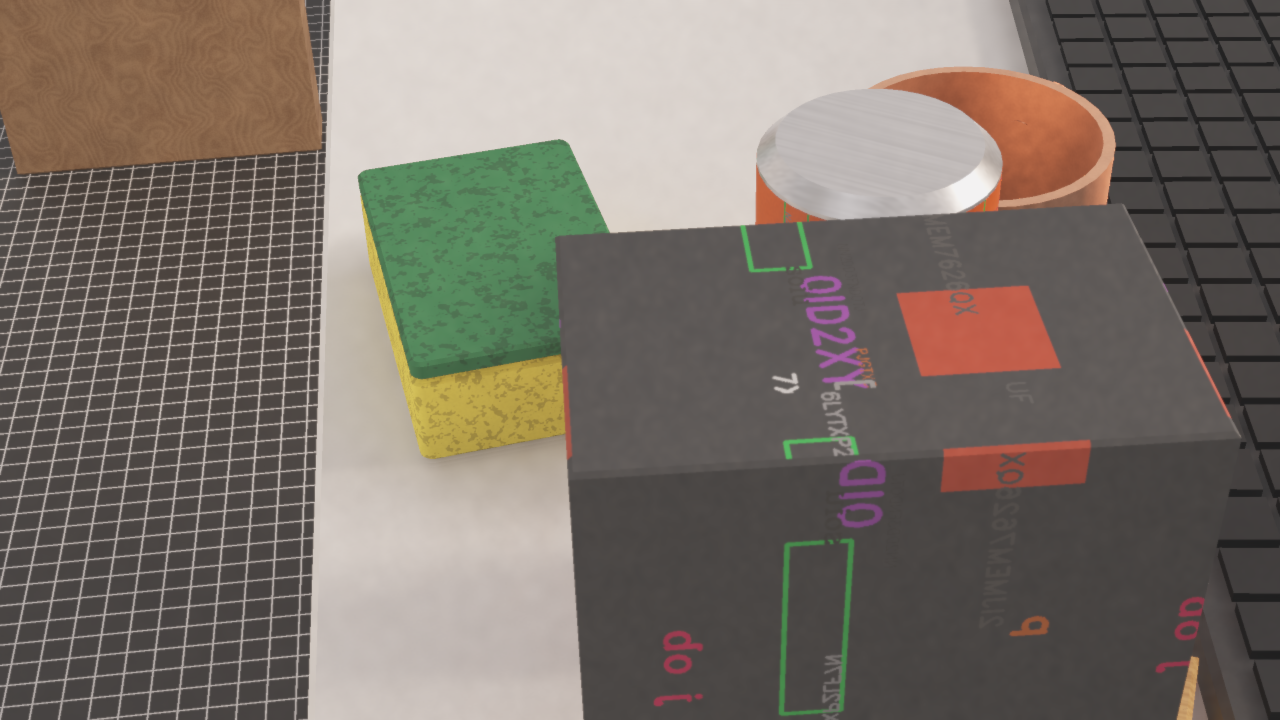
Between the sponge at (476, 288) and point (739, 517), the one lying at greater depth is the sponge at (476, 288).
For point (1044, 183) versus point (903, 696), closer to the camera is point (903, 696).
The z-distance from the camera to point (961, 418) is 27.6 cm.
